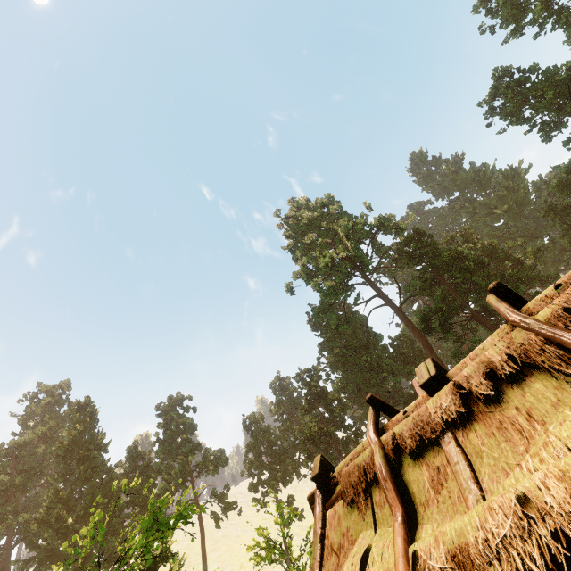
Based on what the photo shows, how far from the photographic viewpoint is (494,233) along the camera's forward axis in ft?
192

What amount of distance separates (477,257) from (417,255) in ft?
20.5

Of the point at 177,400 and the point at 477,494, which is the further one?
the point at 177,400

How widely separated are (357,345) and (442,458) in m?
44.1

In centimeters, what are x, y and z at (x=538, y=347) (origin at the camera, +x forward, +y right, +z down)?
(237, 210, 51)

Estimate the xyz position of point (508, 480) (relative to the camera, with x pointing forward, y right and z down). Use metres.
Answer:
(2.03, 1.59, 1.38)

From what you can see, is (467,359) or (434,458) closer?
(434,458)

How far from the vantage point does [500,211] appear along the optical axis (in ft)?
183

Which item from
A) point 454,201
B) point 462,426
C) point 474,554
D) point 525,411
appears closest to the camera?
point 474,554

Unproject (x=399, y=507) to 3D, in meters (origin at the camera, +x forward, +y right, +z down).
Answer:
(2.51, 1.00, 1.95)

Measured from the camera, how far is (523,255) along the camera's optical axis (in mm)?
33500

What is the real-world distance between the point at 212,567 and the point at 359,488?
74.4 meters

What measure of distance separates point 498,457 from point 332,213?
155 feet

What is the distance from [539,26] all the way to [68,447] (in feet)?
253

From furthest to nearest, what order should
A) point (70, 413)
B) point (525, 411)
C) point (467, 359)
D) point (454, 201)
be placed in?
point (454, 201)
point (70, 413)
point (467, 359)
point (525, 411)

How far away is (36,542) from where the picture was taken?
3077cm

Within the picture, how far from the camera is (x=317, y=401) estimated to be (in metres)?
41.4

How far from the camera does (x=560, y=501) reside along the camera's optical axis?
161 centimetres

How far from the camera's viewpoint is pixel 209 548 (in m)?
62.5

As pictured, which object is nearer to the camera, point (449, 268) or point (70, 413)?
point (449, 268)

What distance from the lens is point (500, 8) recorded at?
114 ft

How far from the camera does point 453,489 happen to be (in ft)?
7.76

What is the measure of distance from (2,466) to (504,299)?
55772 millimetres
